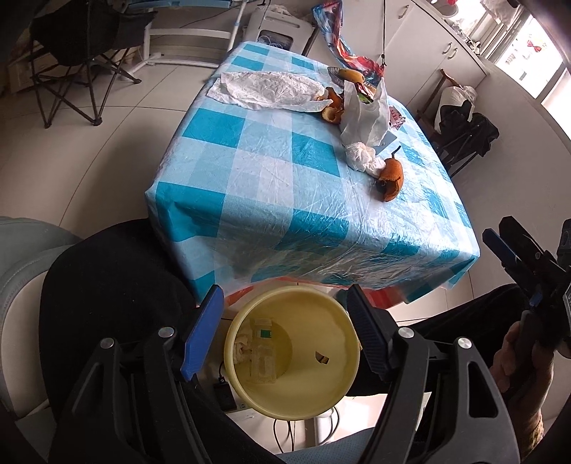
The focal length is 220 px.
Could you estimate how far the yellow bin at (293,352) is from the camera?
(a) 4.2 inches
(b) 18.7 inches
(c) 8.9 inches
b
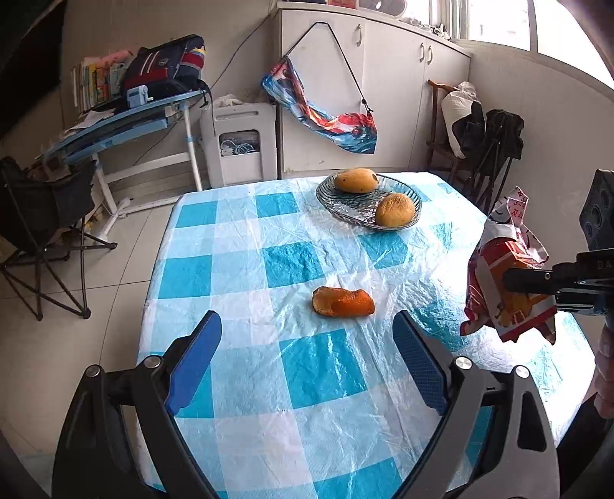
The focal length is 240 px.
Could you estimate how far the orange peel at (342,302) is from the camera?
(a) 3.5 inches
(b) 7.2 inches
b
